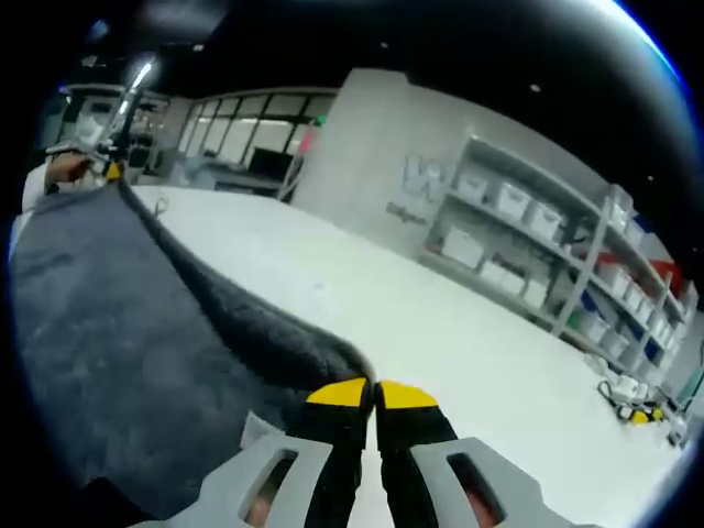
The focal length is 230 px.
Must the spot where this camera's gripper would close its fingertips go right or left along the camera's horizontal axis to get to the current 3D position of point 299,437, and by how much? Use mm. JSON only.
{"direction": "left", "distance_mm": 33}

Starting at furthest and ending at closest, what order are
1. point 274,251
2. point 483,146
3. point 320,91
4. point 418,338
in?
1. point 320,91
2. point 483,146
3. point 274,251
4. point 418,338

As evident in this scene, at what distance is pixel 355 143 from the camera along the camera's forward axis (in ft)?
7.914

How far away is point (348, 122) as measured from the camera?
7.729 ft

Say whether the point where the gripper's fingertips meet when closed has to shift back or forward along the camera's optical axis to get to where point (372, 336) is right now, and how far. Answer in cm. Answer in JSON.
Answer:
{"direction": "forward", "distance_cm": 14.0}

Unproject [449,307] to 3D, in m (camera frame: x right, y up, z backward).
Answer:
(0.181, -0.075, -0.487)

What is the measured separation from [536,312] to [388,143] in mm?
2336

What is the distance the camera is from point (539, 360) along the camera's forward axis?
15.02 inches

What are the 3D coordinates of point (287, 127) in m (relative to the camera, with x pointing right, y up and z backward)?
(-1.350, 2.499, -3.250)

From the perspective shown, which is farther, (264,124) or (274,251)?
(264,124)

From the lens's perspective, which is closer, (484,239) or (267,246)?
(267,246)

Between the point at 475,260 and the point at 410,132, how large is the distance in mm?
1586

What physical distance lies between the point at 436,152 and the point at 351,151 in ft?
3.168

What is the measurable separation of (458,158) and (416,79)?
147.0 cm

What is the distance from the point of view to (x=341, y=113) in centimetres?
233.6

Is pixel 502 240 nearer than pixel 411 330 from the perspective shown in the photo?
No

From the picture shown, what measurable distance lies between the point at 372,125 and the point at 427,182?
0.934m

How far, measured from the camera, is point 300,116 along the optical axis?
314.3 centimetres

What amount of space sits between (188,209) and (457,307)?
2.213 feet

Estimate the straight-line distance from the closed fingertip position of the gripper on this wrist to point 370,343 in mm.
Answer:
124

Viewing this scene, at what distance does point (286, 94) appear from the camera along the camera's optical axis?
313.4 centimetres

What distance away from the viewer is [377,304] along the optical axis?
1.182ft

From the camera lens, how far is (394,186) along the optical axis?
2.448 metres

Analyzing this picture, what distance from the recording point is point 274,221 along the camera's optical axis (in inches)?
23.99

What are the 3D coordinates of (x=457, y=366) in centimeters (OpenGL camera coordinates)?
(11.5, -11.9, -26.5)

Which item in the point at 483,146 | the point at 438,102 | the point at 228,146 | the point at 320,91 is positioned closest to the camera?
the point at 483,146

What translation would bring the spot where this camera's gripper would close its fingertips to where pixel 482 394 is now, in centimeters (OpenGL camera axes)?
(12.4, -8.6, -9.5)
